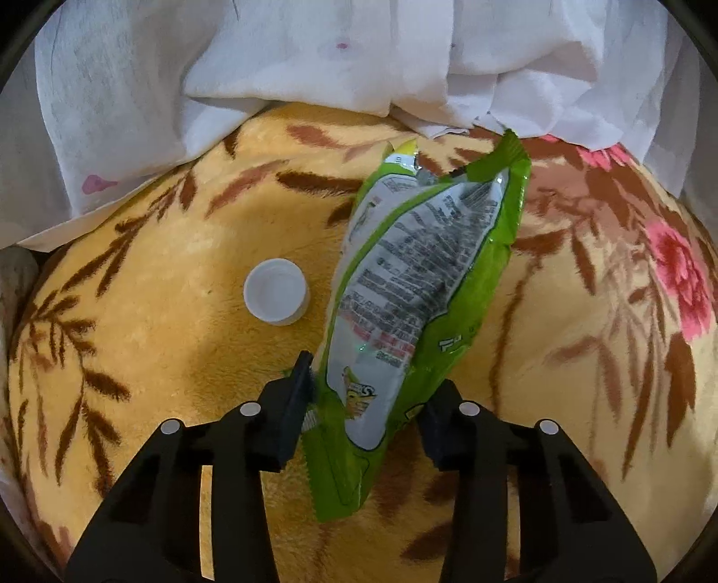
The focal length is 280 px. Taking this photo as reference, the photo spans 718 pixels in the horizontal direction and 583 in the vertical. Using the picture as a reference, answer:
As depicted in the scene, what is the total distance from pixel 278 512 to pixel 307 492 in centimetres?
1.7

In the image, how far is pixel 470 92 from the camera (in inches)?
8.88

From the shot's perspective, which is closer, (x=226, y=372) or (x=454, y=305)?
(x=454, y=305)

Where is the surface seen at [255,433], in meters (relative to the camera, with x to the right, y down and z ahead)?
(-0.031, 0.042, 0.069)

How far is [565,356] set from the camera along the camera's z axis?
0.384ft

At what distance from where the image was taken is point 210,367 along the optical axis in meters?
0.119

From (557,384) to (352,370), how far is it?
4.37 inches

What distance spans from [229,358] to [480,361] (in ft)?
0.396

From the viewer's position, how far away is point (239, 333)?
129 mm

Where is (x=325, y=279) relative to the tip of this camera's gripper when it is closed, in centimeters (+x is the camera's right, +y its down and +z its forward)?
(-1.9, -4.1, 1.4)

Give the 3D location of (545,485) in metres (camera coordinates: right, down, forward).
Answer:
(0.046, 0.048, 0.044)

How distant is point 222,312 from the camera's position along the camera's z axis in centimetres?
13.5

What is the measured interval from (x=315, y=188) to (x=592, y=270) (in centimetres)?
21.1

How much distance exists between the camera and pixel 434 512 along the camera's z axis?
0.270 ft

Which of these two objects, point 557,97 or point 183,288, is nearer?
point 183,288

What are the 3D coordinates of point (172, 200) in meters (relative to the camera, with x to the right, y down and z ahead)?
(-0.160, -0.077, 0.185)

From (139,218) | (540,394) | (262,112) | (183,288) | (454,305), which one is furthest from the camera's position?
(262,112)

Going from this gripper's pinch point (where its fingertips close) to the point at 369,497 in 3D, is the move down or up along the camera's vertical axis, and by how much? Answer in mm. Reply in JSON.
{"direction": "down", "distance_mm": 47}

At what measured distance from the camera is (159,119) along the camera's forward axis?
0.469 ft

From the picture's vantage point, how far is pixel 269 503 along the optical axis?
0.084 metres

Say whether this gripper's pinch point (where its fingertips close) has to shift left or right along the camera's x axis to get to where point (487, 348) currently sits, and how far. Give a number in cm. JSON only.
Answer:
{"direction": "right", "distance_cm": 6.1}

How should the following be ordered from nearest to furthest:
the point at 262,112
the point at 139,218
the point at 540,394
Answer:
the point at 540,394 < the point at 139,218 < the point at 262,112

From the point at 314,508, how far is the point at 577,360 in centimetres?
15.0

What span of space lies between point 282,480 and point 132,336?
125 mm

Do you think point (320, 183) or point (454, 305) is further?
point (320, 183)

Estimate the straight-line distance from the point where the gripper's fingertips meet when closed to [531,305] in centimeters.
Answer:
10.0

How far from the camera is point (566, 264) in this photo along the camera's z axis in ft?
0.494
